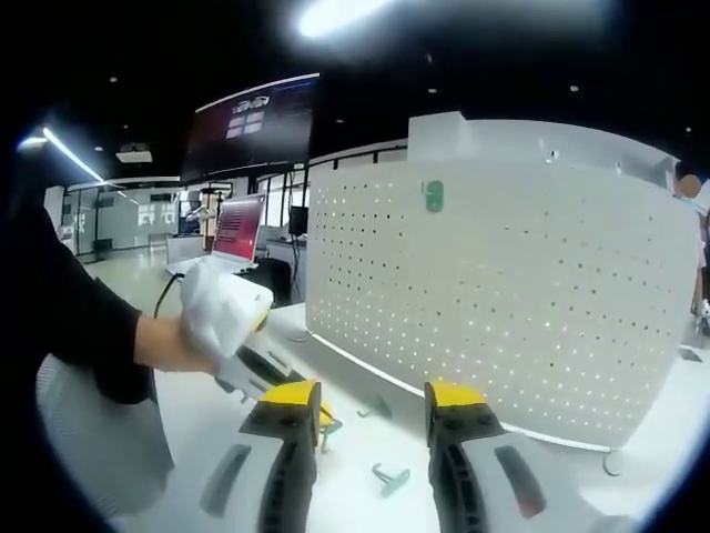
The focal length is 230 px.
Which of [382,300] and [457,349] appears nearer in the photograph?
[457,349]

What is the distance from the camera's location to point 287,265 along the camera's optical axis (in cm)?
255.7

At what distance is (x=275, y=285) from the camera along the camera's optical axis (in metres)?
2.554

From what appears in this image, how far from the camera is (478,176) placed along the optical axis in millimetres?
259

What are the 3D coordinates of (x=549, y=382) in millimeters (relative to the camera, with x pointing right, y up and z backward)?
(238, -145, -215)

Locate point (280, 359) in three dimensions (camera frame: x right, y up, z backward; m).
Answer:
(-0.096, -0.093, -0.227)

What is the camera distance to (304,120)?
0.573 m

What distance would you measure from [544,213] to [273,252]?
3038 millimetres

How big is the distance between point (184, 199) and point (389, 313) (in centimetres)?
594.8

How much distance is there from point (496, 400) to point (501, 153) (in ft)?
9.162

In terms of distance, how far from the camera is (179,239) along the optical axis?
9.703ft

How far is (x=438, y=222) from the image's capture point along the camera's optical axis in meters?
0.307

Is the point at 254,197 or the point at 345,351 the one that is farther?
the point at 254,197

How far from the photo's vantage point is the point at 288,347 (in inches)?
18.63

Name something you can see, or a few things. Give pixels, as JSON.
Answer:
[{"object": "table", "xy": [200, 443]}, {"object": "green hook", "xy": [389, 479]}]

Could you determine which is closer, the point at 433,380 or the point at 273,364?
the point at 273,364

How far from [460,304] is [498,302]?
0.053 metres

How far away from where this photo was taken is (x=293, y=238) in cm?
287.1
